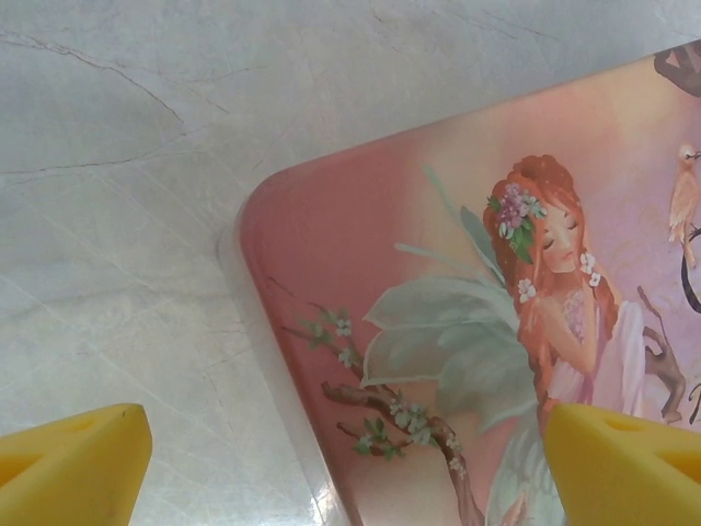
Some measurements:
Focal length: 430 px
Question: The spot at (395, 192): less than 20 centimeters from camera?
[A] Yes
[B] No
Answer: A

Question: Need depth of the spot at (244, 70) from the camera.
[A] 79 centimeters
[B] 47 centimeters
[C] 17 centimeters
[D] 28 centimeters
Answer: C

Question: Compute the depth of the spot at (22, 381) in camera coordinates.
[A] 4 centimeters
[B] 14 centimeters
[C] 6 centimeters
[D] 9 centimeters
Answer: B

